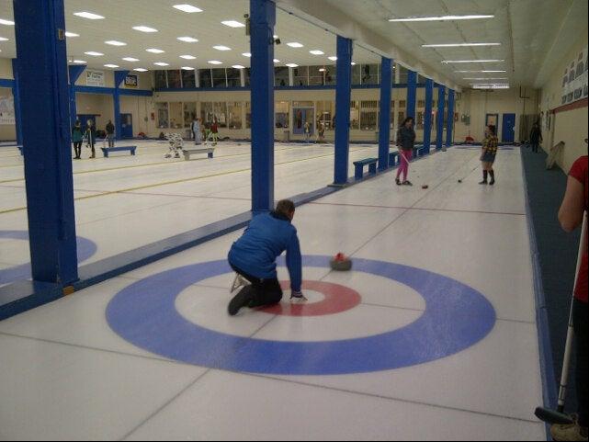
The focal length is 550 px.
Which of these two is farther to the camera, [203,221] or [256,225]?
[203,221]

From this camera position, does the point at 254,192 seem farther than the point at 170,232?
Yes

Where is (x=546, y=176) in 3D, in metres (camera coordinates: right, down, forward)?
(7.74, -1.36, 16.80)

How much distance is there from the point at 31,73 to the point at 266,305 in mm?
3163

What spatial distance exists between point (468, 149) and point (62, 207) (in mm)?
32005

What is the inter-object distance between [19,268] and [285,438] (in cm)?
468

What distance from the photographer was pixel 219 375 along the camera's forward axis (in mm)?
3750

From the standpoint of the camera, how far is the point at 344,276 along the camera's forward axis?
616cm

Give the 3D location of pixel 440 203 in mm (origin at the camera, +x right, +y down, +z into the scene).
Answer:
(3123, -373, 11672)

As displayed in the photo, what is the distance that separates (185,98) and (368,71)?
15165 mm

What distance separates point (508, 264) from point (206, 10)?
1443 cm

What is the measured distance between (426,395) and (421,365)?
0.45 m

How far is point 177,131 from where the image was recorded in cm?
4534

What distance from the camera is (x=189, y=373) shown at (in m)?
3.78

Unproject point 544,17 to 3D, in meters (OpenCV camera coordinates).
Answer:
(6.26, -5.11, 13.69)

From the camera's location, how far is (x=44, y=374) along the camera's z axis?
3.75 m

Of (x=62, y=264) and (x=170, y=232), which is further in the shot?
(x=170, y=232)

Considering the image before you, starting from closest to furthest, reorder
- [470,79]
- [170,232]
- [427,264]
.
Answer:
[427,264], [170,232], [470,79]

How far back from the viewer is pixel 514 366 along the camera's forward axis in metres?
3.95

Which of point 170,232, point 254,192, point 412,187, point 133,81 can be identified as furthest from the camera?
point 133,81

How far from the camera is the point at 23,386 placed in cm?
358

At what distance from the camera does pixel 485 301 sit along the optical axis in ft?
17.6

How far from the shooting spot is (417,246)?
7.69 m
